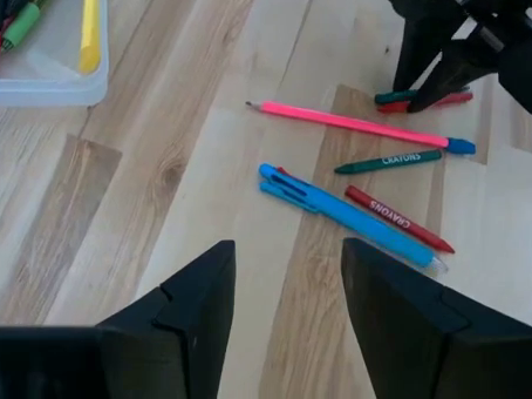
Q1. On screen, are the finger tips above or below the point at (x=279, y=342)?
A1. Above.

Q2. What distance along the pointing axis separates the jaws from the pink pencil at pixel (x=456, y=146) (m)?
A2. 0.193 metres.

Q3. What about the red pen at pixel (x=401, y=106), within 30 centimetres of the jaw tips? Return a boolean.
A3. True

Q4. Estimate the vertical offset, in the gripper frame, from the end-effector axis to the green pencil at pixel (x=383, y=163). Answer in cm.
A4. 2.1 centimetres down.

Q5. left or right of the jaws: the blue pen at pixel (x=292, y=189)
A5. Right.

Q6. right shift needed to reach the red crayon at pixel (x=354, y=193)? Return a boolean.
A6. True

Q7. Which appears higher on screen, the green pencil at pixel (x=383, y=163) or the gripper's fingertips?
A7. The green pencil at pixel (x=383, y=163).

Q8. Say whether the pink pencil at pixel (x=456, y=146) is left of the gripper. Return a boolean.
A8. False

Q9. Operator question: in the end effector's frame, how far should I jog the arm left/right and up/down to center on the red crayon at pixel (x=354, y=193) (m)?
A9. 0.059 metres to the right and 0.039 metres down.

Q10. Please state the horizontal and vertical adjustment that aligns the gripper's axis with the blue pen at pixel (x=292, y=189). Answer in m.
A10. 0.014 metres to the right and 0.033 metres down.

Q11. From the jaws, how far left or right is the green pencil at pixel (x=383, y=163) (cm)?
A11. 8.3 centimetres to the right.

